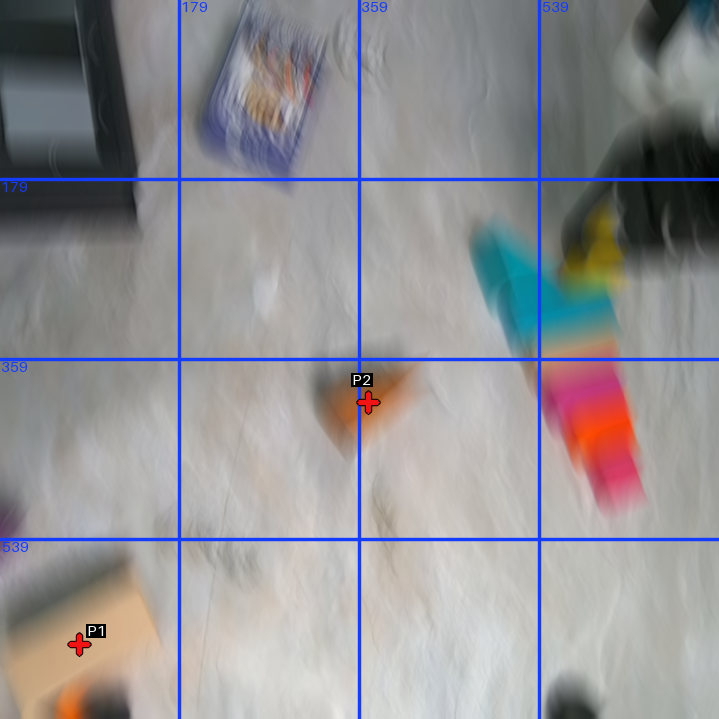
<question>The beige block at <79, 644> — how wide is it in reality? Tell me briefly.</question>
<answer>Best guess: 1.1 inches.</answer>
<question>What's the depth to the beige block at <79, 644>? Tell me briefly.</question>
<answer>Depth: 9.5 inches.</answer>
